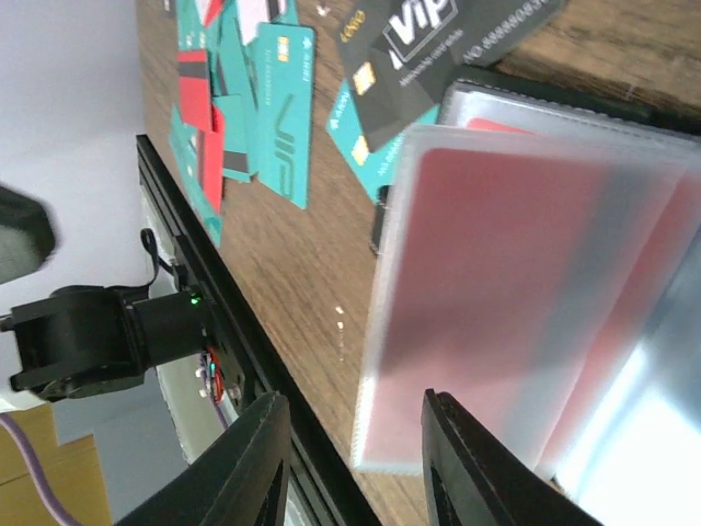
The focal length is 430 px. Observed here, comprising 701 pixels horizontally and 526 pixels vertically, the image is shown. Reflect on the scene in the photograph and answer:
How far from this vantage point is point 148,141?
0.570 metres

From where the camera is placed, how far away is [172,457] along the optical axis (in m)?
3.177

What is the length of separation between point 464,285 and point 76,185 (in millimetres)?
635

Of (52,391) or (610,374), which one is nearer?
(610,374)

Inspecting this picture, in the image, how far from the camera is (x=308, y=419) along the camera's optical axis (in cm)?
29.6

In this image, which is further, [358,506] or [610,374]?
[358,506]

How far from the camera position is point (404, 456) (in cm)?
11.3

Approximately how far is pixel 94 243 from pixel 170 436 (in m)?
3.134

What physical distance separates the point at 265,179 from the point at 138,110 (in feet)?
1.331

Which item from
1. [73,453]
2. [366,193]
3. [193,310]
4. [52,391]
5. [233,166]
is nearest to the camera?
[366,193]

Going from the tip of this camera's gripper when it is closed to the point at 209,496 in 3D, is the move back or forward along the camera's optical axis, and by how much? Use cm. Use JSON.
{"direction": "back", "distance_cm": 4.1}

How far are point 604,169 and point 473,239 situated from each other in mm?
29

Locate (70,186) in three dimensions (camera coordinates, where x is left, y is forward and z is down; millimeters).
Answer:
(377, 574, -103)

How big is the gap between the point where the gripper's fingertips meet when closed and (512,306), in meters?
0.043

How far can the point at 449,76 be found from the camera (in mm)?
131

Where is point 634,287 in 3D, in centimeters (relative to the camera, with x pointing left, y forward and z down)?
(-6.3, 9.3, 0.5)

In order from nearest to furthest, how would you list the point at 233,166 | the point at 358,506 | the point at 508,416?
1. the point at 508,416
2. the point at 358,506
3. the point at 233,166

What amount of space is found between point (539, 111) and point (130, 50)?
557 mm

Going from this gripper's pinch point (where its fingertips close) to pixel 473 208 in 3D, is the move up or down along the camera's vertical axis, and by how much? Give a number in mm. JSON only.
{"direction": "up", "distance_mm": 45}

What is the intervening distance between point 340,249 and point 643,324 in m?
0.134

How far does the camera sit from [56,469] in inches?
122.12

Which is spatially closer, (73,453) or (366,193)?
(366,193)

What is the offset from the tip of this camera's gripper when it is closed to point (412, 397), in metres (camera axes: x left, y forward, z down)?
(-0.014, 0.010, -0.001)

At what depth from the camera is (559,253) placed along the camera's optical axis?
0.299 feet

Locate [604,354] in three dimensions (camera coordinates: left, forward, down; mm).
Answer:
(-61, 100, 22)

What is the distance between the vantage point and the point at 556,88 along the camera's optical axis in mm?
107

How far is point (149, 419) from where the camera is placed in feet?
11.111
